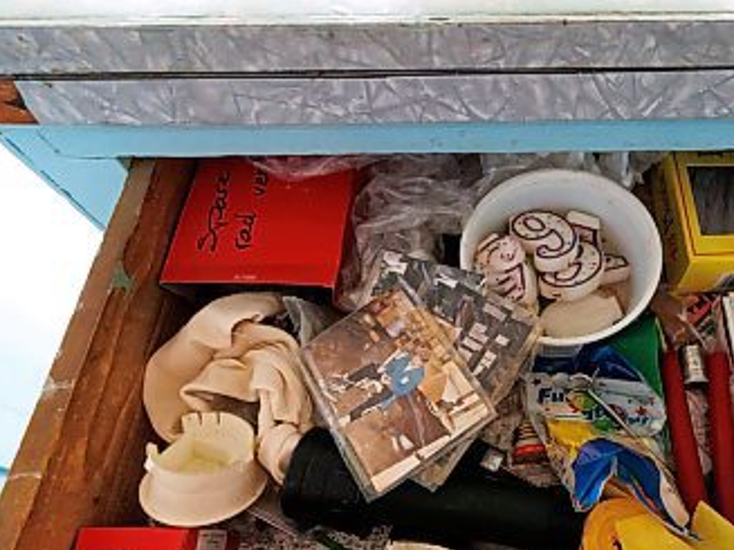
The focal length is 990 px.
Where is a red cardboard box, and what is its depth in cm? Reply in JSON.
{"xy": [259, 227], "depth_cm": 56.6}
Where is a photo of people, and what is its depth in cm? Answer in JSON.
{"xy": [393, 389], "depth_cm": 51.8}
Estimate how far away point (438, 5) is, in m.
0.45
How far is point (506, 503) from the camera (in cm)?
50.5
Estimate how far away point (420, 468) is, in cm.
50.1
